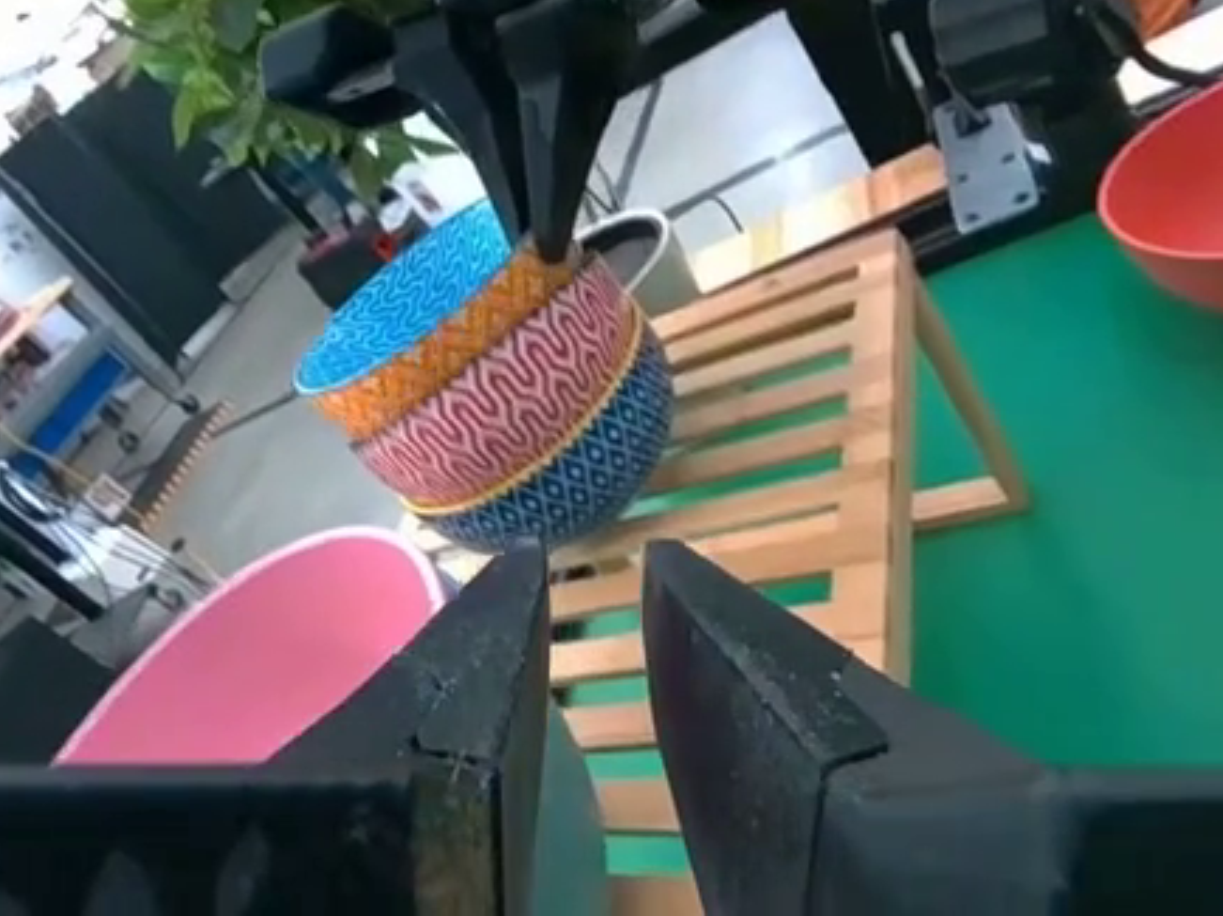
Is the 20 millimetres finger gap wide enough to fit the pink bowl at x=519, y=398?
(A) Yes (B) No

B

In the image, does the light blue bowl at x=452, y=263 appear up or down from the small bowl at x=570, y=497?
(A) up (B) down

A

